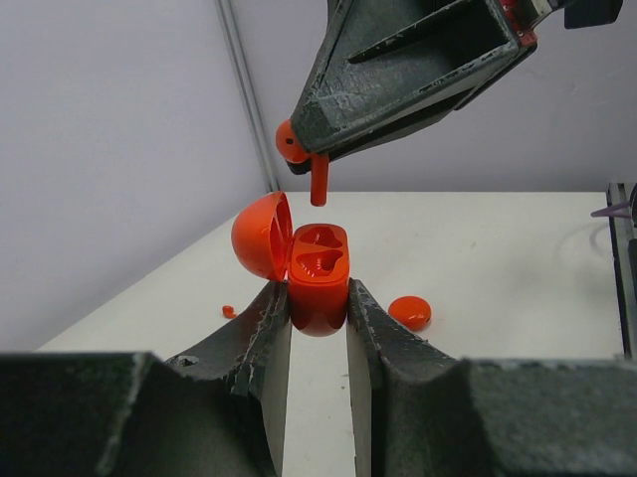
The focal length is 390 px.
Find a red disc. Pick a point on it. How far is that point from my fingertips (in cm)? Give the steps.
Where the fingertips would meet: at (319, 289), depth ≈ 14.9 cm
Red disc: at (410, 310), depth ≈ 44.3 cm
Ahead = object depth − fingertip depth = 44.3 − 14.9 = 29.4 cm
Right of the fingertips ≈ 10.4 cm
Down from the fingertips ≈ 6.0 cm
Distance = √(ahead² + right² + down²) = √(29.4² + 10.4² + 6.0²) = 31.8 cm
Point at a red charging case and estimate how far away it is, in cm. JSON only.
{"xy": [313, 253], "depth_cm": 13.4}
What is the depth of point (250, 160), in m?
0.963
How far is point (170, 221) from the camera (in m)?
0.781
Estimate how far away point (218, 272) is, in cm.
66.6
